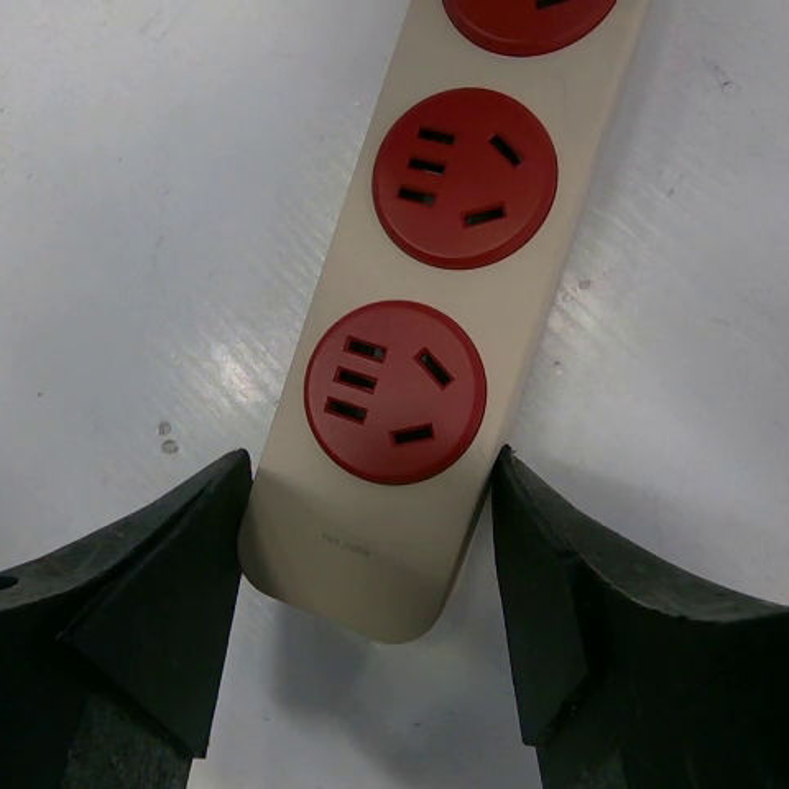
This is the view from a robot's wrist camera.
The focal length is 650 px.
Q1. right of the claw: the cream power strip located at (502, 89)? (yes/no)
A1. Yes.

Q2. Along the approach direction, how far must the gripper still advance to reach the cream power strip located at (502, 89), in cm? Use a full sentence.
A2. The approach depth from the fingertips to the cream power strip located at (502, 89) is about 4.7cm.

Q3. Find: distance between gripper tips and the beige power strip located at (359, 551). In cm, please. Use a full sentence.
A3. The Euclidean distance from the gripper fingertips to the beige power strip located at (359, 551) is 2.6cm.

